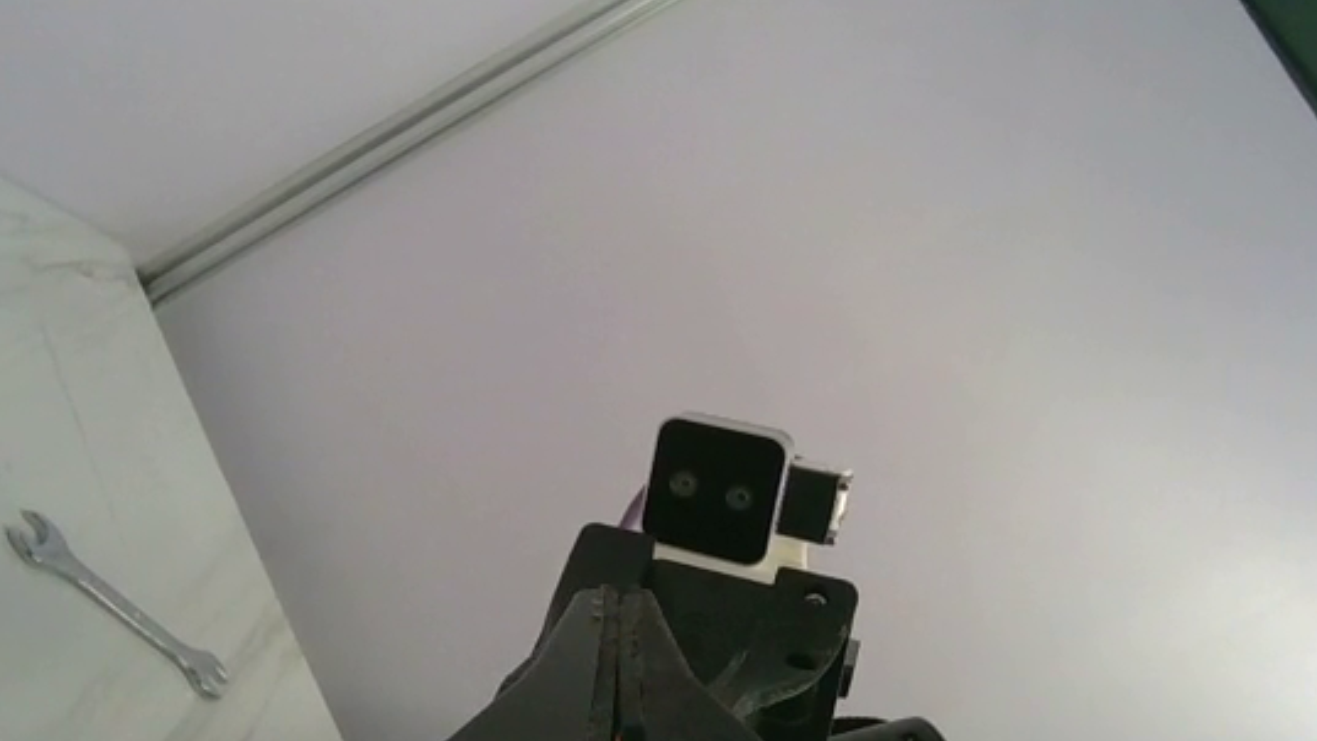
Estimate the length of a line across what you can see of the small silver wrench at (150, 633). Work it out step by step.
True span ≈ 16.1 cm
Edges: (26, 531), (223, 693)
Span in pixels = sqrt((223 - 26)^2 + (693 - 531)^2) = 255 px
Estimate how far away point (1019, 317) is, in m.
0.808
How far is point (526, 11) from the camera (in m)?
0.832
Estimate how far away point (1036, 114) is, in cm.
82.0
